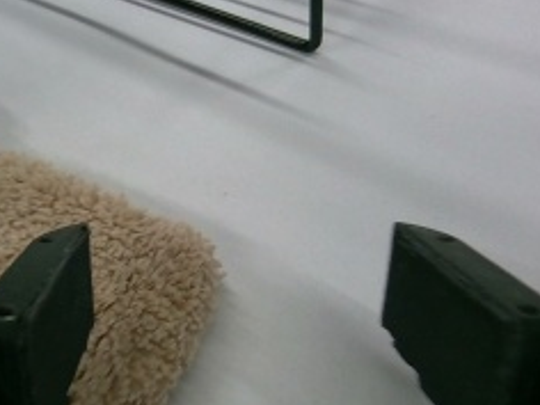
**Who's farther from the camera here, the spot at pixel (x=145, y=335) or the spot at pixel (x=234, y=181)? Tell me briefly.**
The spot at pixel (x=234, y=181) sits farther back.

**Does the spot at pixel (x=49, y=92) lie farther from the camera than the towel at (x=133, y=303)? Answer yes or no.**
Yes

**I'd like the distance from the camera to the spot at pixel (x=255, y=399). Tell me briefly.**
Roughly 119 millimeters.

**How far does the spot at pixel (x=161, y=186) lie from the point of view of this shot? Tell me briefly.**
The camera is 157 millimeters from the spot at pixel (x=161, y=186).

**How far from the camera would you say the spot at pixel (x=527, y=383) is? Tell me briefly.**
Close to 69 millimeters.

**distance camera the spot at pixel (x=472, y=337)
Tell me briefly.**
Roughly 74 millimeters from the viewpoint.

